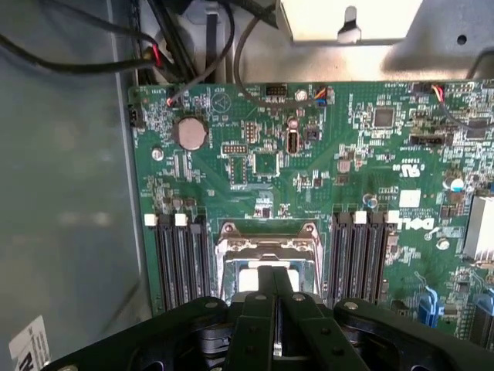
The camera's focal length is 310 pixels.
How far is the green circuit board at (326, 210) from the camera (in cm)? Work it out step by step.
Physical span ≈ 22.4 cm
Endpoints: (140, 210), (469, 210)
Apparent span = 469 − 140 = 329 px
Depth = focal length × physical span / apparent span = 310 × 22.4 / 329 = 21.1 cm
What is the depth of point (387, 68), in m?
0.193
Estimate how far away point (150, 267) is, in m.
0.225
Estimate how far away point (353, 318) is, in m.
0.097
